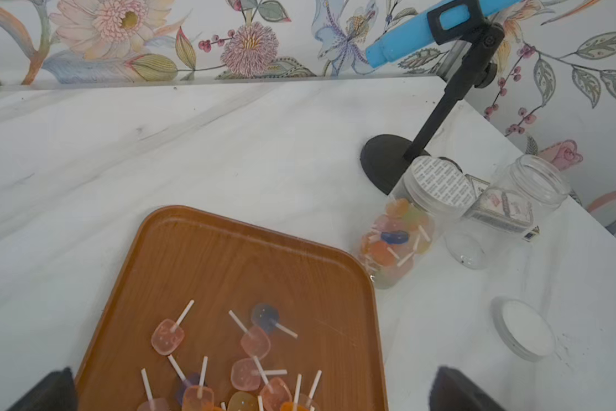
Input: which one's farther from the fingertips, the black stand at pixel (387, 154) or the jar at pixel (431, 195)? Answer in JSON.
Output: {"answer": "black stand"}
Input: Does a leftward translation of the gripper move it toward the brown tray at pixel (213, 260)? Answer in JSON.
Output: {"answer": true}
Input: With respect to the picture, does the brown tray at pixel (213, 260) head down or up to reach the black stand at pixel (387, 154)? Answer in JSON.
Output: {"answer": "up"}
